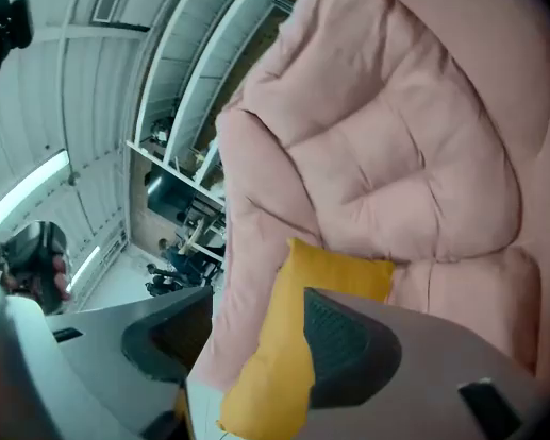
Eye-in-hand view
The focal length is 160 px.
- Depth comparison between the spot at (218, 101) and the spot at (136, 268): which is farther?
- the spot at (136, 268)
- Which has the larger distance to the camera, the spot at (149, 190) or the spot at (287, 110)?
- the spot at (149, 190)
- What's the straight distance from the spot at (218, 101) over to the spot at (149, 190)? No need to be exact.
- 1.66 m
- Does the spot at (249, 253) lie beyond 0.5 m of the camera?
- nope
- Roughly how far is the spot at (249, 253) from the spot at (301, 216) in the actual scene? No need to be exact.
- 0.15 m
- So how far away from us is the spot at (301, 216) in this picture? No need to be exact.
- 0.37 m
